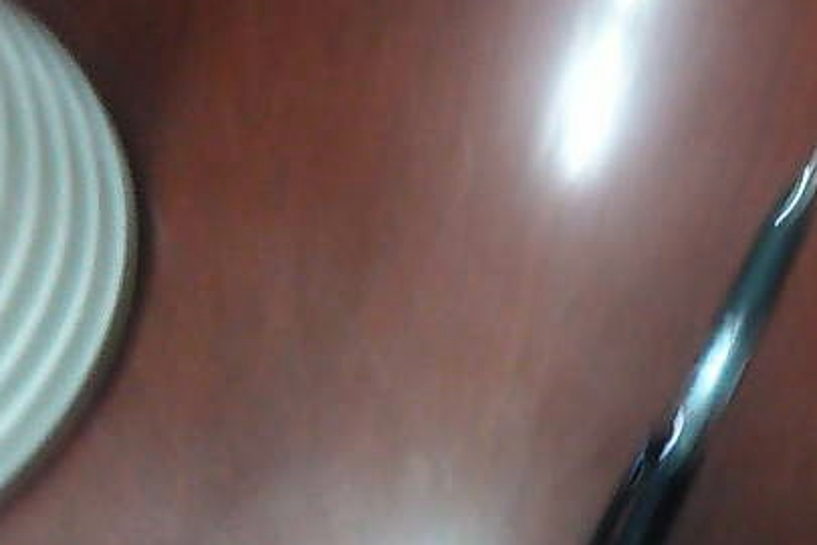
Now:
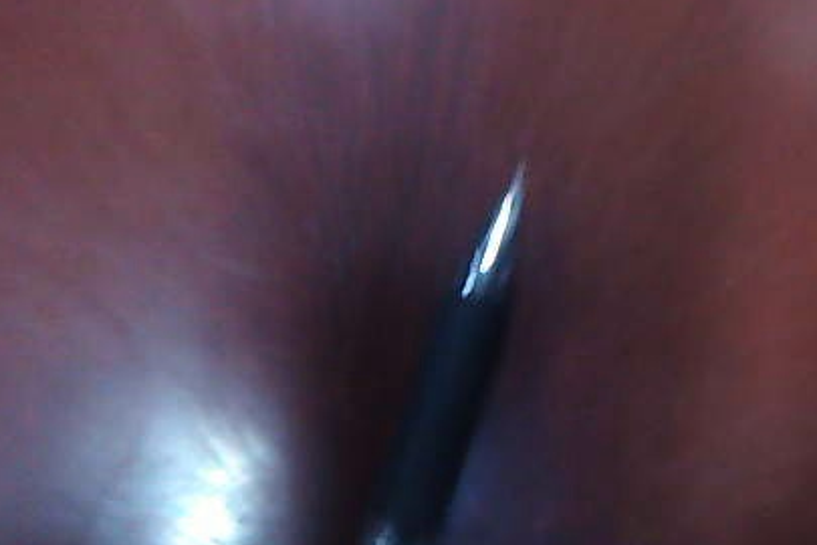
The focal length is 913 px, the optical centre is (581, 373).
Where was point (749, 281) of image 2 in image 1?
out of view
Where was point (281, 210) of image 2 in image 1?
[681, 153]
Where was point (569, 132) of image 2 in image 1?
out of view
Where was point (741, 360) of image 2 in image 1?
out of view
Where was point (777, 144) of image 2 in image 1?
out of view
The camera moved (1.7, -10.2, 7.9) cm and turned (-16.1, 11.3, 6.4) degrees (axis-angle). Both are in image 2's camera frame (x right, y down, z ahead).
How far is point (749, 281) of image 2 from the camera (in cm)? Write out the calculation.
In image 1: out of view, so can't triangulate
Depth ~ 16.2 cm
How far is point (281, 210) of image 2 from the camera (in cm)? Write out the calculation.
In image 1: (681, 153)
Lens distortion: small
Corrected for the turn = (681, 153) rotated by (16.1, -11.3, -6.4) degrees = (457, -148)
Disparity in y = -148 - 210 = -358 px
Pixels from centre = -148 - 373 = -521 px
Depth = (focal length * move down - pixels from centre * move ahead) / disparity = (913 * (-10.2) - (-521) * 7.9) / (-358) = (-9312.6 - (-4115.9)) / (-358) = -5196.7 / (-358) = 14.5 cm
